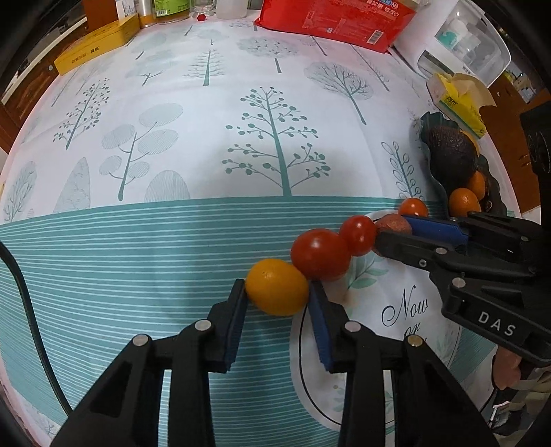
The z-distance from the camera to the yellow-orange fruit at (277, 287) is 10 centimeters.
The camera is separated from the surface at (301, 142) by 16 centimeters.
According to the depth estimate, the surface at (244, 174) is 14 centimeters from the camera.
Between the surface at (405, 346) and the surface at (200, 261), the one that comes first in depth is the surface at (405, 346).
